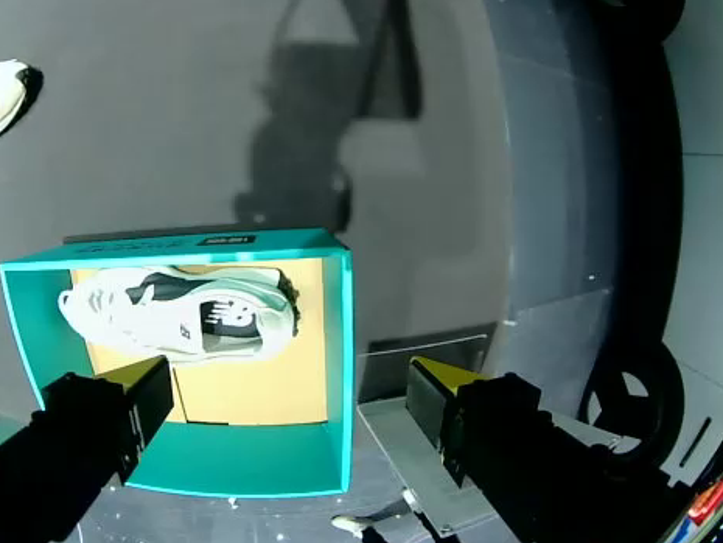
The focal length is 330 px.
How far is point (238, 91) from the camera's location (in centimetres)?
33.4

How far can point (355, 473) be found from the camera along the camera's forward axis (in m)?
0.51

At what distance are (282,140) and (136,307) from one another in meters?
0.25

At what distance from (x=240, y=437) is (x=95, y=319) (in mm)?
253

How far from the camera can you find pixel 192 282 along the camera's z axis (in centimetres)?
30.9

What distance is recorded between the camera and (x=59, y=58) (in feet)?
0.80

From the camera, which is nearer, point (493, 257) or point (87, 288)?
point (87, 288)

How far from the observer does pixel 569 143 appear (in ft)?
4.45

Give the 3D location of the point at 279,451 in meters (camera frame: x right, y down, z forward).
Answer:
(-0.100, 0.246, 0.388)

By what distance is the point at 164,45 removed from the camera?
29.1cm

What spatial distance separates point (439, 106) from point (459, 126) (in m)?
0.04

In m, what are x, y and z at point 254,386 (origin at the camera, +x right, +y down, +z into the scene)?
(-0.142, 0.162, 0.419)

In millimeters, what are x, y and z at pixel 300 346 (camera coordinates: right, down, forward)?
(-77, 99, 422)

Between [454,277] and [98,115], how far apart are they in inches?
21.26

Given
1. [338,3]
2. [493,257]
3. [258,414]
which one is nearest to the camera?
[338,3]

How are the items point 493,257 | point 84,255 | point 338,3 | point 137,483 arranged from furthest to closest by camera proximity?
point 493,257
point 338,3
point 137,483
point 84,255

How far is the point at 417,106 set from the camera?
0.39m

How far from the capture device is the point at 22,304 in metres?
0.22

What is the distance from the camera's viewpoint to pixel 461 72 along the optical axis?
392 mm

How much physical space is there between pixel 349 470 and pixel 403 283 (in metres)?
0.25

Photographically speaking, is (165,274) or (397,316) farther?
(397,316)

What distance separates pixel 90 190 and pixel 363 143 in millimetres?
364

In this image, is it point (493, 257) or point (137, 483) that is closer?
point (137, 483)
